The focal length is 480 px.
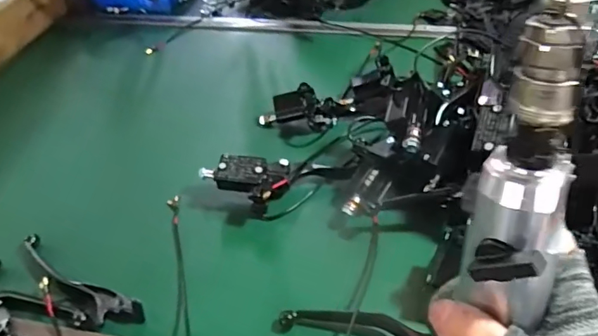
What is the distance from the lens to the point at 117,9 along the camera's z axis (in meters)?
1.000

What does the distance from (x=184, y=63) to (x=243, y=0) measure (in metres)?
0.255

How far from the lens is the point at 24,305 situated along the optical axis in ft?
1.609

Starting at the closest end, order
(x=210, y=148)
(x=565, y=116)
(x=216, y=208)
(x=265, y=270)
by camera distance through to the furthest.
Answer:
(x=565, y=116), (x=265, y=270), (x=216, y=208), (x=210, y=148)

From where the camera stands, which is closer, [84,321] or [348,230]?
[84,321]

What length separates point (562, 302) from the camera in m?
0.218

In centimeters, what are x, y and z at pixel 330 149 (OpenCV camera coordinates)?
(4.3, -2.5, 65.1)

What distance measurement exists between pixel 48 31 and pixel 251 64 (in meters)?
0.461

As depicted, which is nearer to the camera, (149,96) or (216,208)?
(216,208)

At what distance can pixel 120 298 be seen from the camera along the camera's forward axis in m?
0.489

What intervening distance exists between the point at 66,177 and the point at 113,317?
0.248 metres

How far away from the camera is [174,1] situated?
101.3 cm

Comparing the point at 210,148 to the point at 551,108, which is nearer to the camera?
the point at 551,108

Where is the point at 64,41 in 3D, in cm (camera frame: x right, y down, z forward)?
(-45.8, -24.8, 94.4)

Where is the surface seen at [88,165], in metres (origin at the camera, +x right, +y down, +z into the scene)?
(-0.285, -0.004, 0.658)

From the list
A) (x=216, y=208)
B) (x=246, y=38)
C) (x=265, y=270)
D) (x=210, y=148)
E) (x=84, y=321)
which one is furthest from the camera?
(x=246, y=38)

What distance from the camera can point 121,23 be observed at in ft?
3.107

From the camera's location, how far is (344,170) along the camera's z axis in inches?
24.67

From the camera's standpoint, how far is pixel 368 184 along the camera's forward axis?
1.787 ft

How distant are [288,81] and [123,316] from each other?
1.438 ft

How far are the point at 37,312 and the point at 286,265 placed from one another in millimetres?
252

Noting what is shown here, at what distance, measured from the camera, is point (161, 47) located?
87.9cm

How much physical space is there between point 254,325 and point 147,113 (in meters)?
0.407
